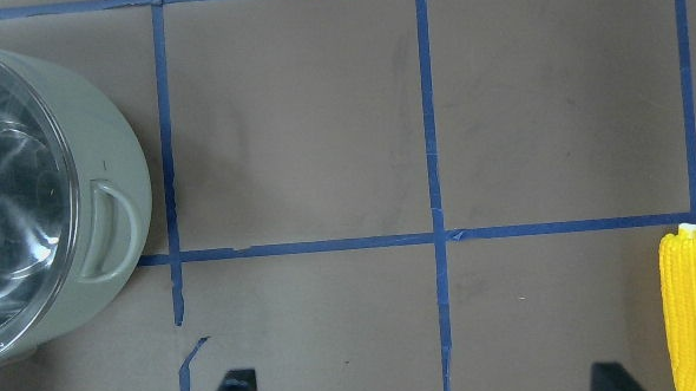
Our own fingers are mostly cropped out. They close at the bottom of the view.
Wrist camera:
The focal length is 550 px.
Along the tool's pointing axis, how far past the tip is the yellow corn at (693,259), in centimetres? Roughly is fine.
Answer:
30 centimetres
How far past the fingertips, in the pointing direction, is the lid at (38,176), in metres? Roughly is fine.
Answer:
0.28 metres
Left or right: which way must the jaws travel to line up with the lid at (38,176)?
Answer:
Left
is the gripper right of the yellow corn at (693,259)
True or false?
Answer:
False
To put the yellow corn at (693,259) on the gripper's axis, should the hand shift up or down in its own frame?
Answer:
Down
